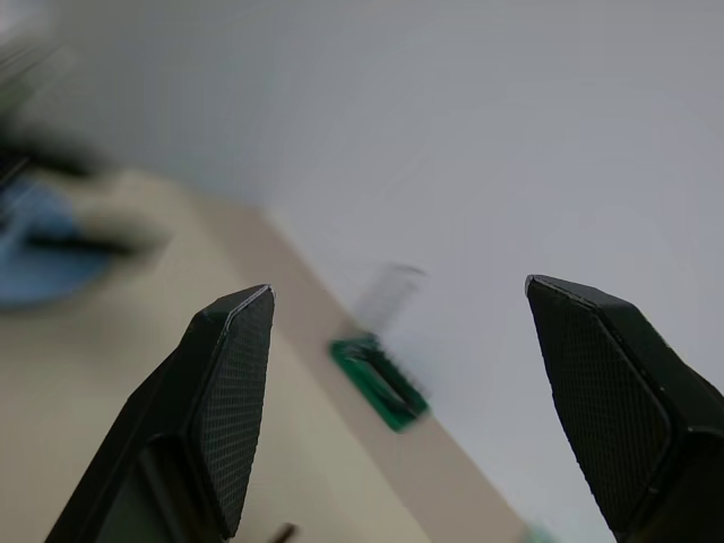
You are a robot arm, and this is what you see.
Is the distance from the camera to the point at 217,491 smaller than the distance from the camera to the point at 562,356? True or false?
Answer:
true
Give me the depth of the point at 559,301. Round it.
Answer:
0.09 m
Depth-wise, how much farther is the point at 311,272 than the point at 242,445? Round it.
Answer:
0.74 m
